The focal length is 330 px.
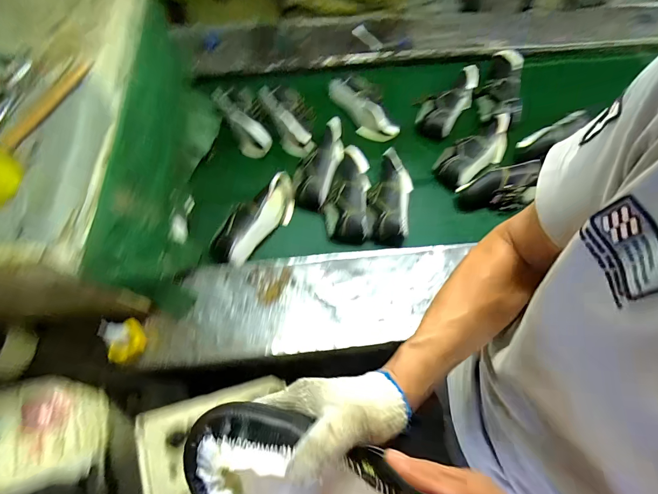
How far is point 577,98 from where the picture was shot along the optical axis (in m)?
1.343

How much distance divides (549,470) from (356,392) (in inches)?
7.48

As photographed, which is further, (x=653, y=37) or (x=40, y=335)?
(x=653, y=37)

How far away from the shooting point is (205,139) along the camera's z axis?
3.340ft

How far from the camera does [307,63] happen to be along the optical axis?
3.795 feet

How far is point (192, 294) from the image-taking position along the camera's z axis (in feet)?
2.696

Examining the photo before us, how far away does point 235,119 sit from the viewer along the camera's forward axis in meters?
0.994

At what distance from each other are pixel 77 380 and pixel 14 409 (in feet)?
0.367

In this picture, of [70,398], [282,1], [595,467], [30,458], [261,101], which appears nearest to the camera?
[595,467]

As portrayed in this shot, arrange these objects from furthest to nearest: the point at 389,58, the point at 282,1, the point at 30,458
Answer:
the point at 282,1 → the point at 389,58 → the point at 30,458

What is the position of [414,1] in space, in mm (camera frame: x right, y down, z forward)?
(444, -1285, 1724)

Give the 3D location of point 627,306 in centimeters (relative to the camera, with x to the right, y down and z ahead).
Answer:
(18.6, 3.7, 20.9)

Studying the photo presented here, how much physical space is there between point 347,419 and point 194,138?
3.232 feet

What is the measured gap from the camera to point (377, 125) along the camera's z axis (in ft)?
3.424

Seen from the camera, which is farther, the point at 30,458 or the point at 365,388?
the point at 30,458

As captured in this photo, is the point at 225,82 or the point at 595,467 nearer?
the point at 595,467

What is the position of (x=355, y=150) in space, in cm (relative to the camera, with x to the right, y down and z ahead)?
(7.7, -28.5, 96.7)

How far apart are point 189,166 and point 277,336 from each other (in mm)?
660

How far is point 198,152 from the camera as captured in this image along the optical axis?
1031 mm

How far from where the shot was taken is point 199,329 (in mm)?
780

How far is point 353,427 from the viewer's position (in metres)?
0.249

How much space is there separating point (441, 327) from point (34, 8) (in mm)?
1132

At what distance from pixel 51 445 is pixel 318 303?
630 millimetres
